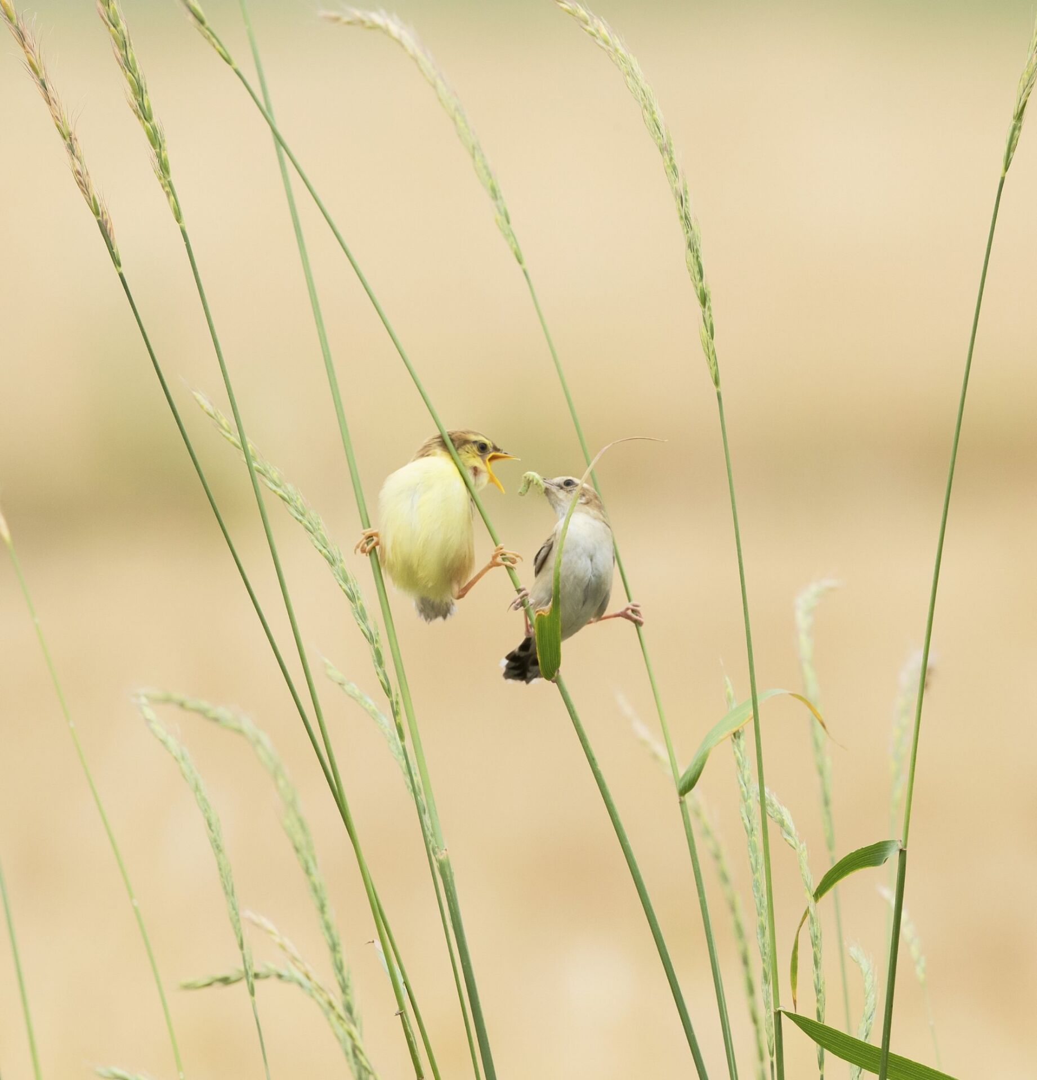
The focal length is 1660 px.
- What's the distance between the green grass leaf at pixel (x=832, y=881) and the green grass stem at pixel (x=360, y=491), in centimetres?
- 26.3 cm
- At what distance from the camera does the green grass leaf at pixel (x=832, y=881) appear, in centimetres?
- 70.4 cm
- Estimate how far from the lens the pale green seed cluster at pixel (x=290, y=829) is. Answer in centimetres.
- 72.5 cm
- Find the depth of the green grass stem at pixel (x=360, y=491). Answer in centimetres.
- 72.9 cm
- Give the range difference of pixel (x=577, y=569) relative to the curved grass stalk at pixel (x=707, y=348). Answer in centimetres.
- 38.7 cm
- What is the direct line distance between the curved grass stalk at pixel (x=707, y=348) and the pale green seed cluster at pixel (x=290, y=829), in centimetres?
- 27.5 cm
- I'm checking: pixel (x=431, y=505) further than 50 cm from the camera?
- yes
- Please verify whether the lens is less than 200 cm from pixel (x=412, y=491).
- yes
